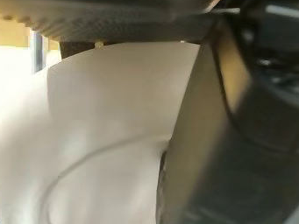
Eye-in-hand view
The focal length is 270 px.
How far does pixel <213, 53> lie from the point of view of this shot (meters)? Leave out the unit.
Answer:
0.060
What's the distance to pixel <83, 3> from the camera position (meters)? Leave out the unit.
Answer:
0.060
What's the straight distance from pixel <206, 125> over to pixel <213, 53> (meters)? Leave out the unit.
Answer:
0.017
